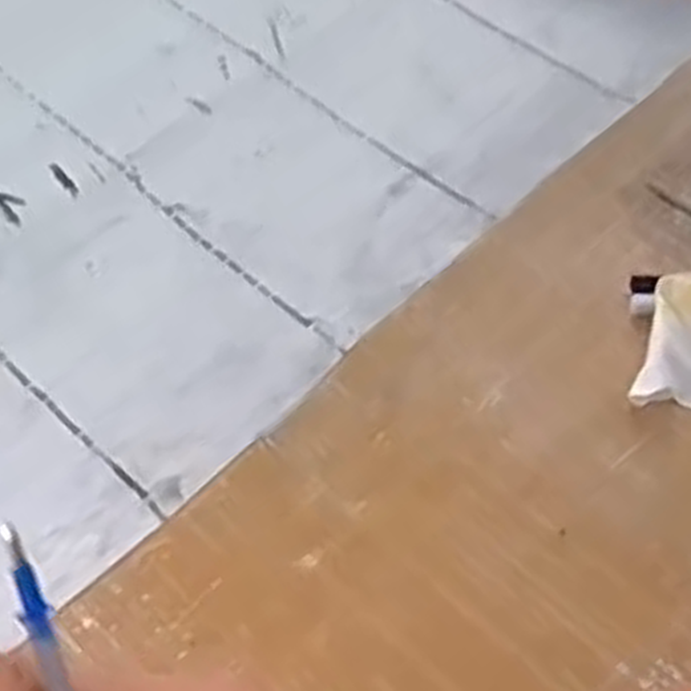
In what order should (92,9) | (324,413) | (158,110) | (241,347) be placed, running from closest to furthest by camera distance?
(324,413) → (241,347) → (158,110) → (92,9)

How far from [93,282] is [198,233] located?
2.73 inches

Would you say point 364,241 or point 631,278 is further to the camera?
point 364,241

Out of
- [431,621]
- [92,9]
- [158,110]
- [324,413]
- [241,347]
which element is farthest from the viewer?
[92,9]

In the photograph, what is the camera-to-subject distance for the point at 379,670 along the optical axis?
45.7cm

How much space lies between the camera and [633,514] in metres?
0.480

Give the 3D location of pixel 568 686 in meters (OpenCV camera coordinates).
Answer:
(0.096, 0.147, 0.442)

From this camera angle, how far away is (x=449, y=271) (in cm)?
58.0

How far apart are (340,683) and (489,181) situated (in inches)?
13.41

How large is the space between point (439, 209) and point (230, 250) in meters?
0.129

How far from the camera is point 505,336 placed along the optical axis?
0.554m

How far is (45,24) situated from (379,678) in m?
0.571

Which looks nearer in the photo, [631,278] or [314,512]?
[314,512]

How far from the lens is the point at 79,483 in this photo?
1.892 feet

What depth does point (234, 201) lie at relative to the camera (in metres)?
0.687

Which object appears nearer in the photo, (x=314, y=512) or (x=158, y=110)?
(x=314, y=512)

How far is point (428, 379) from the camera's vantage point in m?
0.544

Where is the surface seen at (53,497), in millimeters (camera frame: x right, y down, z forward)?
(-153, 81, 573)

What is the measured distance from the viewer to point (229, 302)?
636 mm

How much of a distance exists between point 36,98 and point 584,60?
1.227 ft

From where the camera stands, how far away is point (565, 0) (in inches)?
30.47

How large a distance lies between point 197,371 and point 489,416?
0.175 metres

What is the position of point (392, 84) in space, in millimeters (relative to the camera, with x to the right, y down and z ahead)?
(34, -176, 745)
